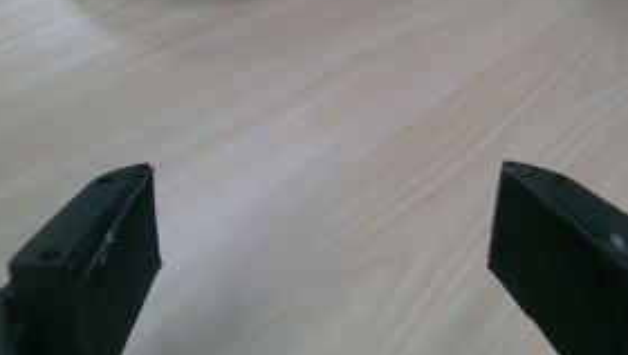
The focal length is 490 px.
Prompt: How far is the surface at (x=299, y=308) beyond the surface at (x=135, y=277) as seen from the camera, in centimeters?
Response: 6.4

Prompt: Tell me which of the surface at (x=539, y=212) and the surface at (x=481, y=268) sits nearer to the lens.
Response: surface at (x=539, y=212)

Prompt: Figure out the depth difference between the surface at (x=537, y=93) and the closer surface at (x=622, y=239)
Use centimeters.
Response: 16.2

